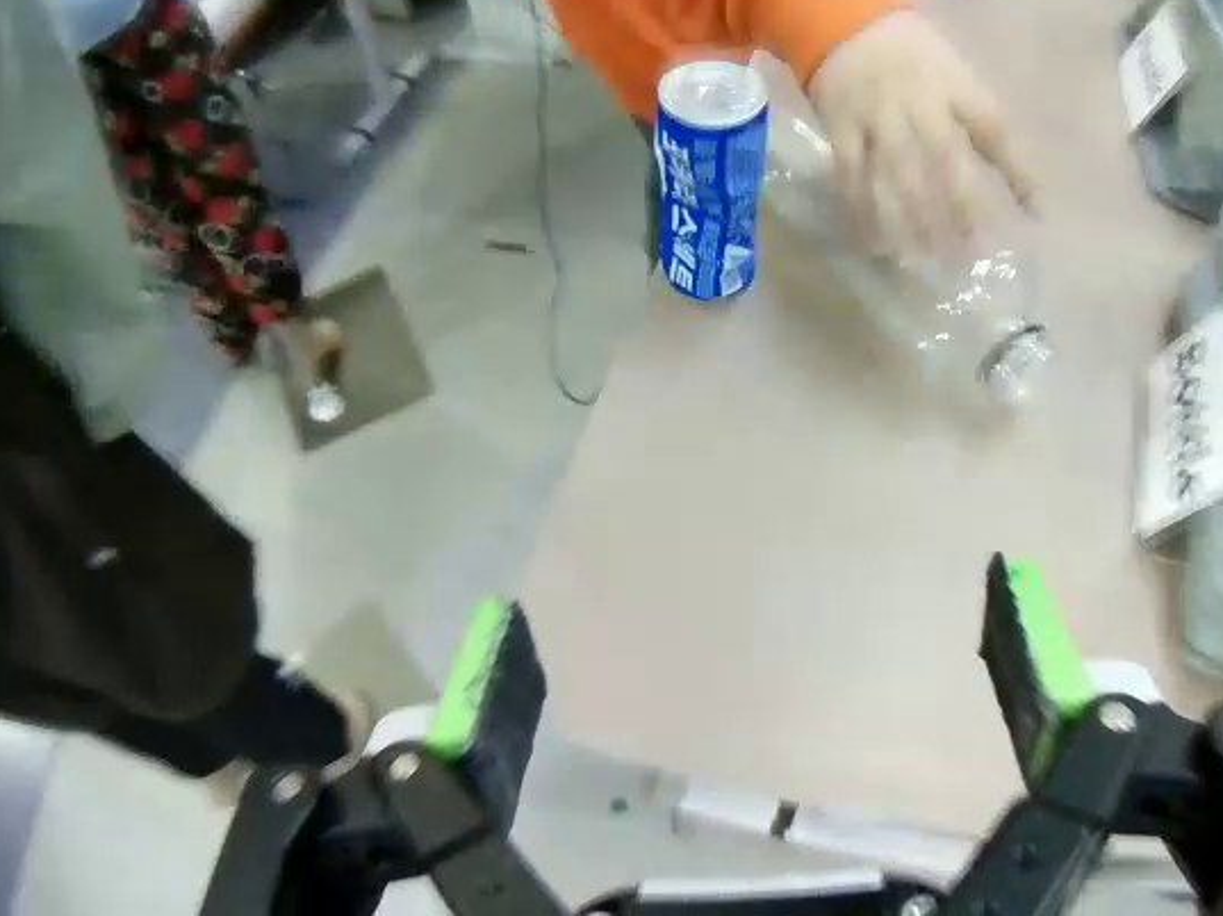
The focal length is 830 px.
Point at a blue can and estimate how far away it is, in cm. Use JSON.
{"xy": [711, 181], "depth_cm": 38.5}
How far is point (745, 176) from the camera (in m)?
0.389
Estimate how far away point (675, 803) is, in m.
1.051
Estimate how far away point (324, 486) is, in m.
1.370
